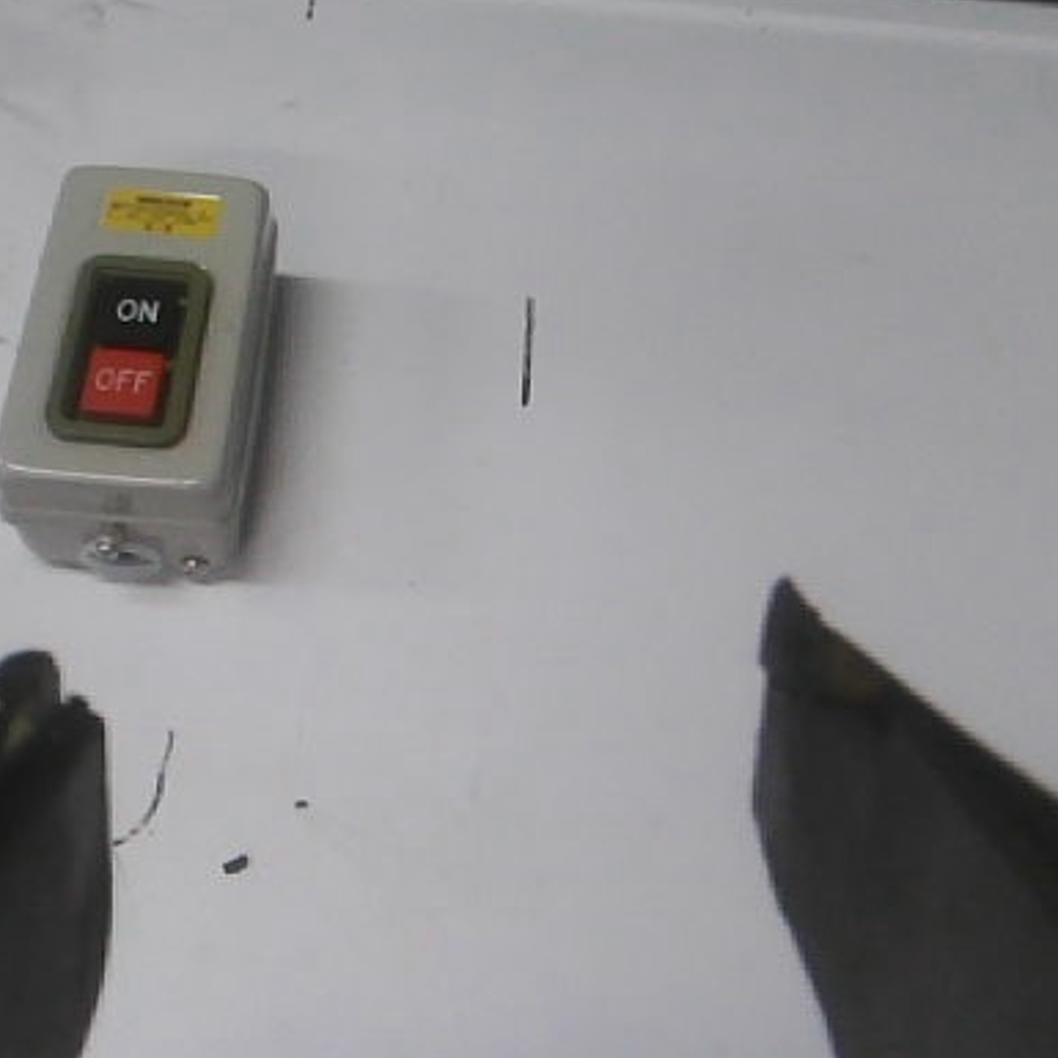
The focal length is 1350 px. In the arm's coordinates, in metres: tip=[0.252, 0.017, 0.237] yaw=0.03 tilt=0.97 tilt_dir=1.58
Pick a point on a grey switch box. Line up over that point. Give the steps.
Grey switch box: pixel (138, 366)
Where the gripper would land: below the image
Error right in the image ≈ -0.064 m
Error up in the image ≈ 0.145 m
Image right, in the arm's axes = (cos(yaw), sin(yaw)) = (cos(0.03), sin(0.03)) = (1.000, 0.030)
Image up, in the arm's axes = (-sin(yaw), cos(yaw)) = (-0.030, 1.000)
Move = error right × image right + error up × image up = -0.064 × (1.000, 0.030) + 0.145 × (-0.030, 1.000) = (-0.068, 0.143) m
Goal = tip + move = (0.252, 0.017) + (-0.068, 0.143) = (0.184, 0.160) m
Distance to move = √((-0.068)² + 0.143²) = 0.158 m
Lined up to begin with (within 0.02 m)? 0.158 ≥ 0.02, so no
